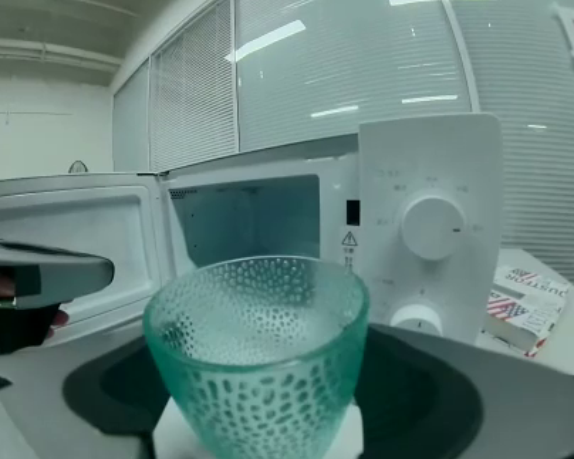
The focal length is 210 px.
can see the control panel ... Y
